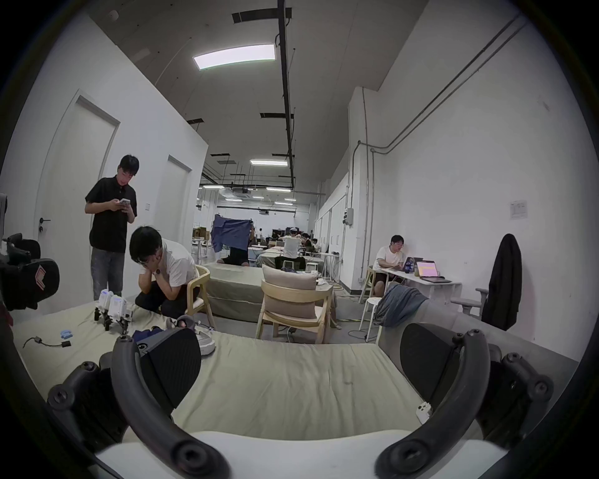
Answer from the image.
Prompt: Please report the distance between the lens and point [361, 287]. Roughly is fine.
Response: ~3.5 m

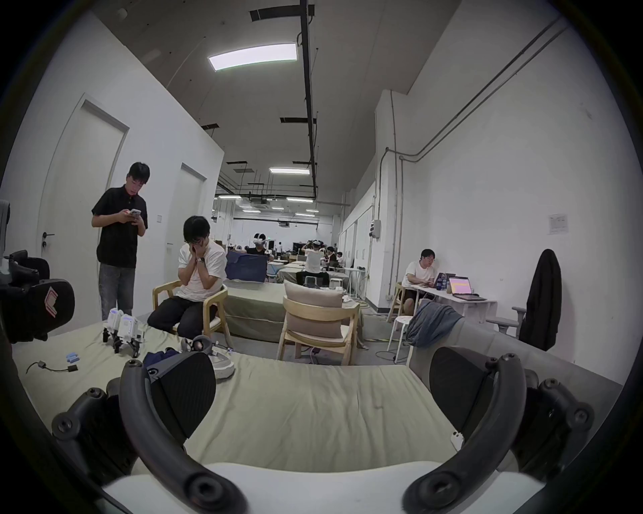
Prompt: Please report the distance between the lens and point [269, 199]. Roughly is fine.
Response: ~7.6 m

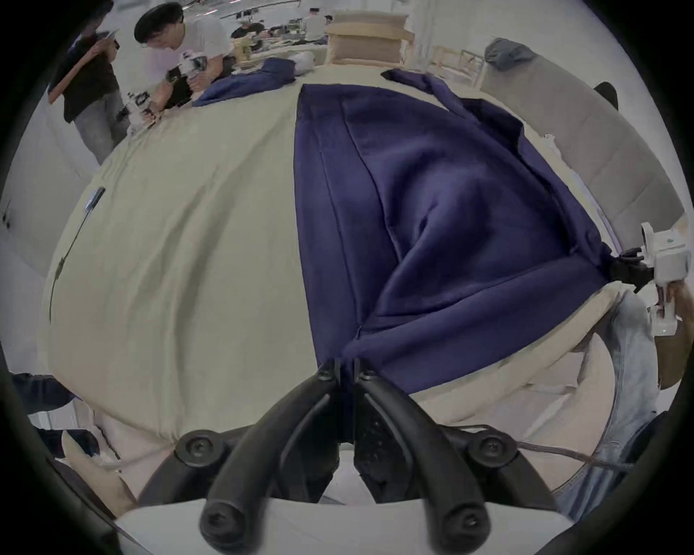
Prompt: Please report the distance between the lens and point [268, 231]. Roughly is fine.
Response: ~0.2 m

